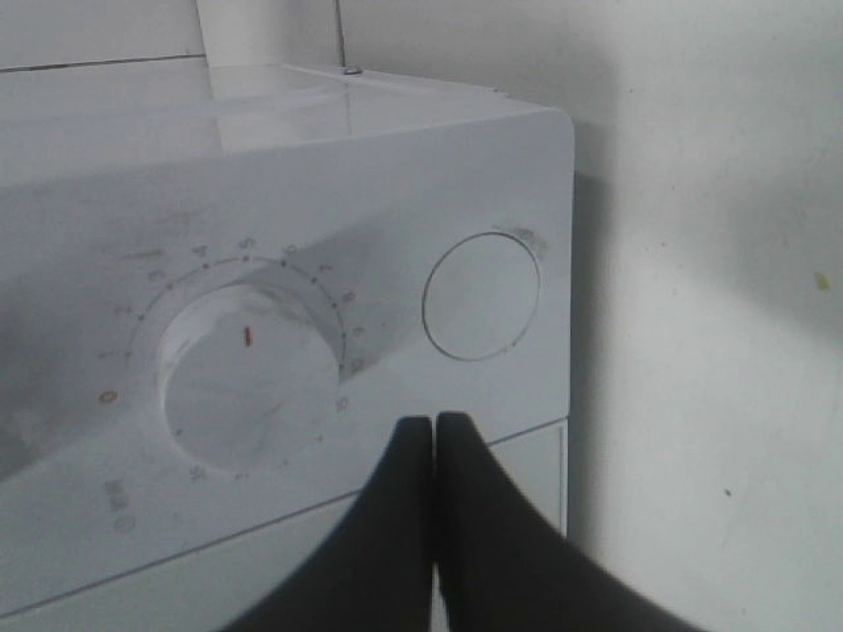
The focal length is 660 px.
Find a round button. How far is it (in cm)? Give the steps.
Position in the image: (482, 296)
Edge pixels: (482, 232), (482, 360)
Apparent span = 360 - 232 = 128 px
Actual span ≈ 3.6 cm
Depth = focal length * actual span / apparent span = 660 * 3.6 / 128 = 18.6 cm
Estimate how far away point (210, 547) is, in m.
0.166
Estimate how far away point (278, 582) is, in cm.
17.7
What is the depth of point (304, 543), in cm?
17.7
